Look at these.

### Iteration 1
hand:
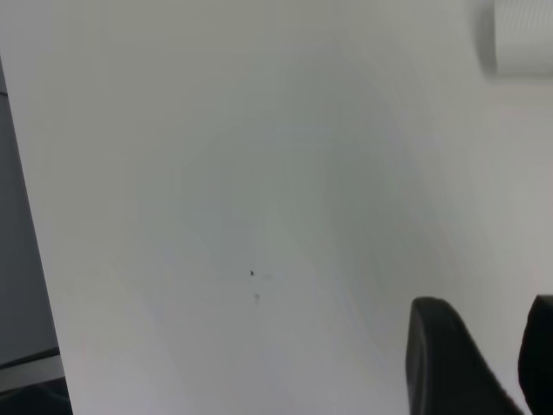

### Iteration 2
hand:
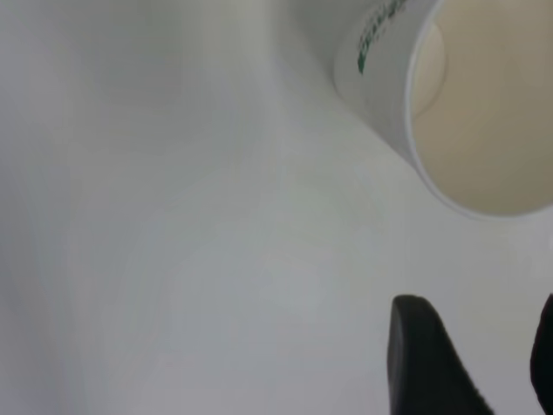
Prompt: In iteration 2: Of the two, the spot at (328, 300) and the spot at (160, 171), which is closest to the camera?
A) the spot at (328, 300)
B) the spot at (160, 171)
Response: B

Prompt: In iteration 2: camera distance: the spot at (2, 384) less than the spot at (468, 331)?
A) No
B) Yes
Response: B

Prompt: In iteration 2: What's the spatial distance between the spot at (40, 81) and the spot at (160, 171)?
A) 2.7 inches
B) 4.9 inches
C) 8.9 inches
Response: A

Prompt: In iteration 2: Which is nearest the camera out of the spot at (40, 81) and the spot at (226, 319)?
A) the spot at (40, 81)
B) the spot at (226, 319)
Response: A

